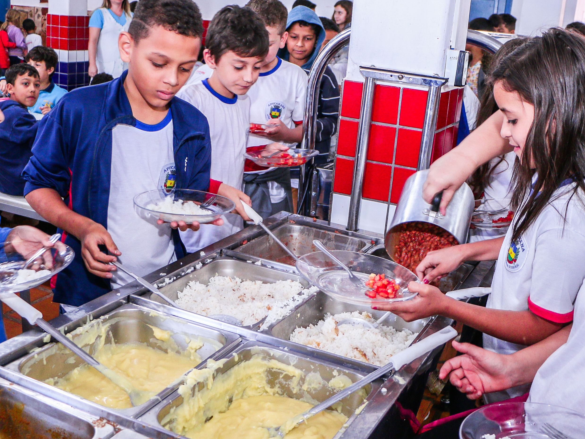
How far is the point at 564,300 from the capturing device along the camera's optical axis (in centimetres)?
127

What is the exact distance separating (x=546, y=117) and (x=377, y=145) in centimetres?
106

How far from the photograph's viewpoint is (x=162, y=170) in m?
1.93

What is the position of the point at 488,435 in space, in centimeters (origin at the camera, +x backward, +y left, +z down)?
(-109, -36, 40)

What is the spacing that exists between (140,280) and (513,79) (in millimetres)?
1058

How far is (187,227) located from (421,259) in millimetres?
711

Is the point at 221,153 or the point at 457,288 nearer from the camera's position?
the point at 457,288

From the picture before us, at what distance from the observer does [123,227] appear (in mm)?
1895

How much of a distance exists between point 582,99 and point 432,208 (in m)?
0.56

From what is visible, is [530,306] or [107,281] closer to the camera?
[530,306]

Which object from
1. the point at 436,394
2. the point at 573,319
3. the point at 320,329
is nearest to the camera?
the point at 573,319

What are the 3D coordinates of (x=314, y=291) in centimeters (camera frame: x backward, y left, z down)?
(-180, -7, 22)

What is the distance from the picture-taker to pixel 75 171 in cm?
180

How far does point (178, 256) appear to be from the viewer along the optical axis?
208cm

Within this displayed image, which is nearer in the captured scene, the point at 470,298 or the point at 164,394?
the point at 164,394

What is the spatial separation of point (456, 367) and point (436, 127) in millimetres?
1171

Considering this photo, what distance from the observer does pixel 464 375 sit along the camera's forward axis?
1.32m

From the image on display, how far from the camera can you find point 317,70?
7.70ft

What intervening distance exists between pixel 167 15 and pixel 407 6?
0.89 metres

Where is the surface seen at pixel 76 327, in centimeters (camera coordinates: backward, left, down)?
(-146, 51, 26)

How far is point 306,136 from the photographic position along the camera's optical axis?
8.34ft

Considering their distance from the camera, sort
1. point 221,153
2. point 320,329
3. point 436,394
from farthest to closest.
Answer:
point 221,153 → point 436,394 → point 320,329

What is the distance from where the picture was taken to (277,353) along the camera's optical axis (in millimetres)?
1453
